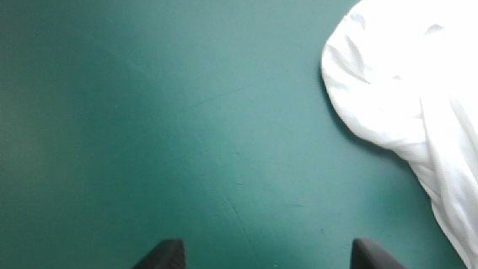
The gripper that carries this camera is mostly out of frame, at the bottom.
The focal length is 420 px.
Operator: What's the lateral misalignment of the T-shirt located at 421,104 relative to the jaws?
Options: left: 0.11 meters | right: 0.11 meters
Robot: right: 0.11 meters
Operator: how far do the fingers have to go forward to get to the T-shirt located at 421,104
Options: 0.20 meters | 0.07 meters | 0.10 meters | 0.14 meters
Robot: 0.20 meters
